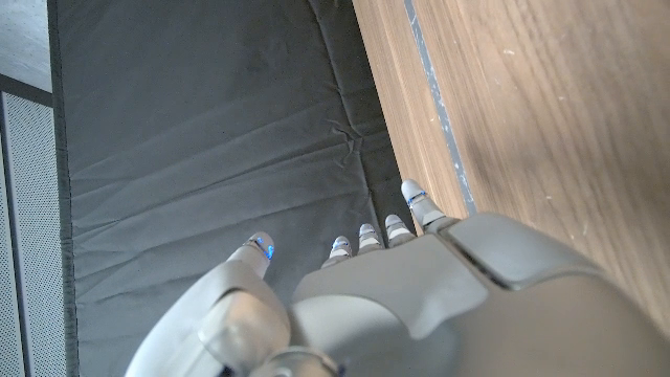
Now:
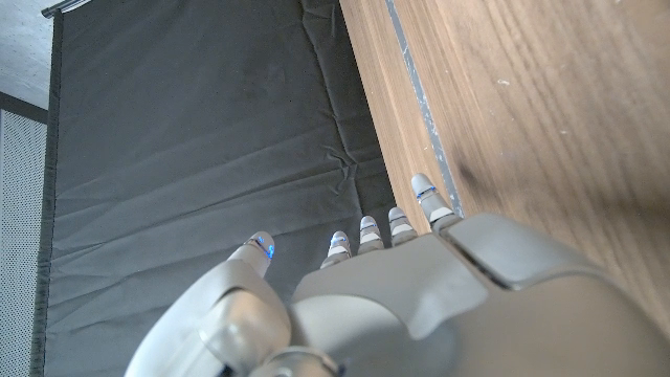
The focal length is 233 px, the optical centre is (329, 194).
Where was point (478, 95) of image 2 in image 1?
[485, 65]
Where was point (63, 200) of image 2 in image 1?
[77, 180]
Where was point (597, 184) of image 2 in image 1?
[587, 145]
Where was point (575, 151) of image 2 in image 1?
[569, 115]
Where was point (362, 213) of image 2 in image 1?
[368, 187]
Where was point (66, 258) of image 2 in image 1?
[86, 235]
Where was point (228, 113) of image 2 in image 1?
[231, 89]
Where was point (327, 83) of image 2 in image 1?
[330, 55]
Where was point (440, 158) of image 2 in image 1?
[446, 129]
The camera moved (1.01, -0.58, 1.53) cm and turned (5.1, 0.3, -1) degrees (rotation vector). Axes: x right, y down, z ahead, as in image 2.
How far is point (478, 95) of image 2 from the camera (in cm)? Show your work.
Same point in image 1: (485, 65)
Lens distortion: small, but non-square pixels can throw off triangulation
Estimated depth ≈ 15.3 cm
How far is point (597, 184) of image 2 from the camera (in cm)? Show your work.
Same point in image 1: (587, 145)
Lens distortion: small
Corrected for the turn = (587, 145) rotated by (-5.1, -0.3, 1) degrees = (581, 171)
Parallax in x = 581 - 597 = -16 px
Pixels from centre = 581 - 329 = 252 px
Depth = (focal length × move right - pixels from centre × move ahead) / parallax = (233 × 1.01 - 252 × 1.53) / (-16) = (235.33 - 385.56) / (-16) = -150.23 / (-16) = 9.4 cm
